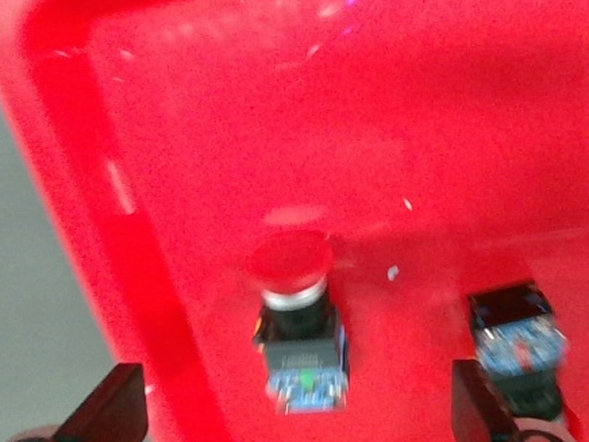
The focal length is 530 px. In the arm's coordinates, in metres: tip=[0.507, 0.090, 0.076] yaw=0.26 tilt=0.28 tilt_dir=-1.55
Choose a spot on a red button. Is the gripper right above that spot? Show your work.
Red button: at (292, 260)
Spot straight below the gripper: (317, 298)
Gap right in the image ≈ -0.014 m
Gap up in the image ≈ 0.006 m
Image right, in the arm's axes = (cos(yaw), sin(yaw)) = (cos(0.26), sin(0.26)) = (0.966, 0.257)
Image up, in the arm's axes = (-sin(yaw), cos(yaw)) = (-0.257, 0.966)
Move = gap right · image right + gap up · image up = -0.014 · (0.966, 0.257) + 0.006 · (-0.257, 0.966) = (-0.015, 0.002) m
New position = tip + move = (0.507, 0.090) + (-0.015, 0.002) = (0.492, 0.092) m
Distance to move = √((-0.015)² + 0.002²) = 0.015 m
Lined up (within 0.02 m)? 0.015 < 0.02, so yes
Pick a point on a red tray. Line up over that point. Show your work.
Red tray: at (484, 76)
Spot straight below the gripper: (317, 298)
Gap right in the image ≈ 0.066 m
Gap up in the image ≈ 0.087 m
Image right, in the arm's axes = (cos(yaw), sin(yaw)) = (cos(0.26), sin(0.26)) = (0.966, 0.257)
Image up, in the arm's axes = (-sin(yaw), cos(yaw)) = (-0.257, 0.966)
Move = gap right · image right + gap up · image up = 0.066 · (0.966, 0.257) + 0.087 · (-0.257, 0.966) = (0.041, 0.101) m
New position = tip + move = (0.507, 0.090) + (0.041, 0.101) = (0.548, 0.191) m
Distance to move = √(0.041² + 0.101²) = 0.109 m
Lined up already (within 0.02 m)? 0.109 ≥ 0.02, so no
